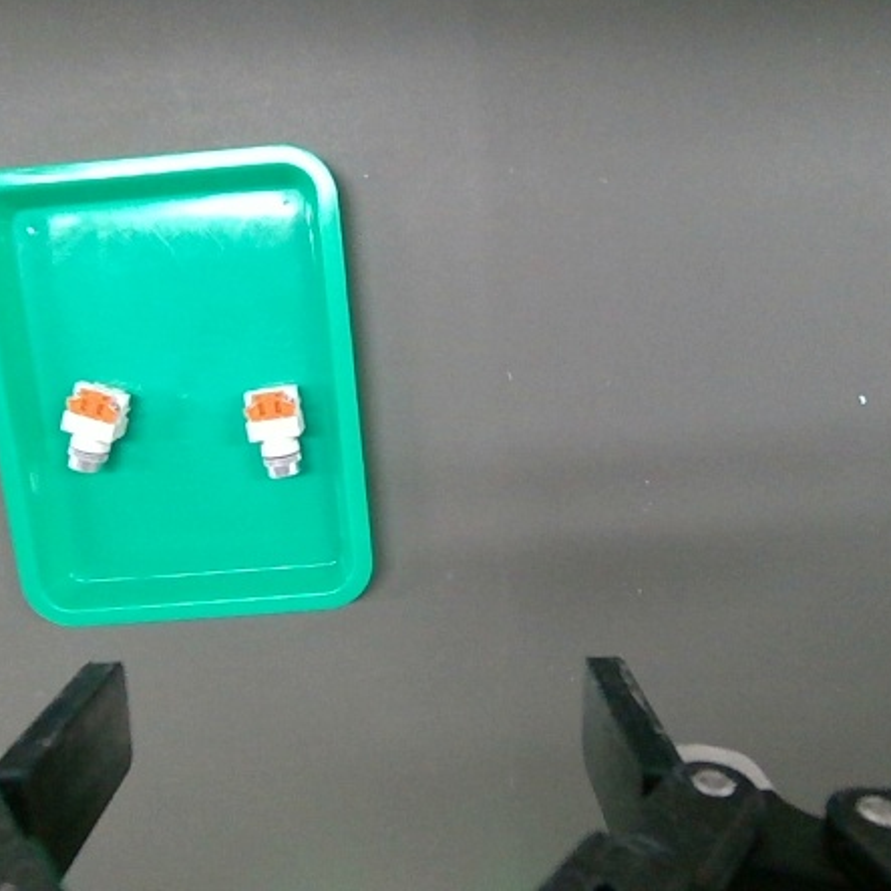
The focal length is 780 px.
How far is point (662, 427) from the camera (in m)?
0.580
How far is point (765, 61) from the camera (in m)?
0.532
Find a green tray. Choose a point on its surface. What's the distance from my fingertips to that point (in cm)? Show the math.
Where the fingertips would meet: at (359, 711), depth ≈ 16.4 cm
Green tray: at (175, 278), depth ≈ 56.5 cm
Ahead = object depth − fingertip depth = 56.5 − 16.4 = 40.1 cm
Right of the fingertips ≈ -15.8 cm
Down from the fingertips ≈ -16.3 cm
Distance = √(ahead² + right² + down²) = √(40.1² + (-15.8)² + (-16.3)²) = 46.1 cm
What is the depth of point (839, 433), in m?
0.579
